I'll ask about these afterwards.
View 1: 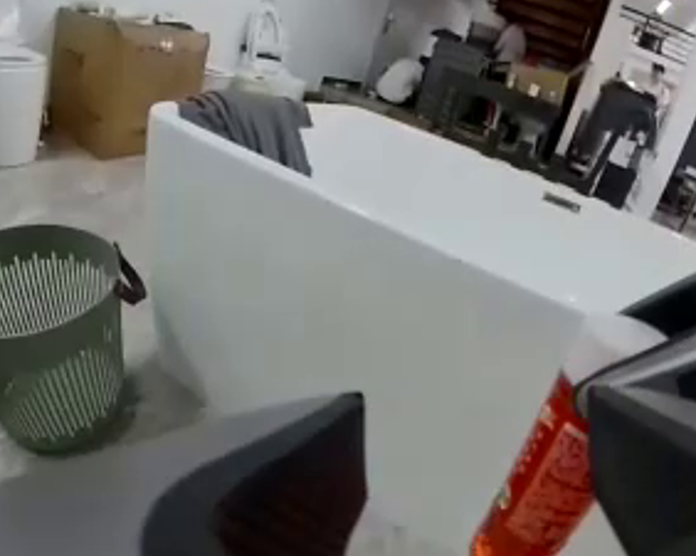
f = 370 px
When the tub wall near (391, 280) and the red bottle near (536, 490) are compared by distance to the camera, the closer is the red bottle.
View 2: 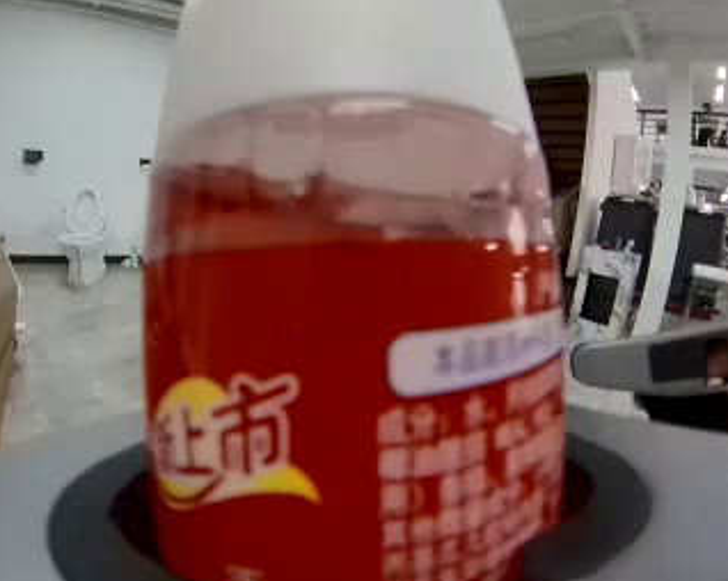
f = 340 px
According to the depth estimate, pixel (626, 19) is 181.7 centimetres from the camera.
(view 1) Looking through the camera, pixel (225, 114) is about 71.8 centimetres away.
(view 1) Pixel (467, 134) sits 296.3 centimetres from the camera.
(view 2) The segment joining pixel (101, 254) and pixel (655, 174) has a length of 640.3 centimetres.
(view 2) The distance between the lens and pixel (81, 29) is 201.4 centimetres.
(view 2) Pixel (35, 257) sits 245.9 centimetres from the camera.
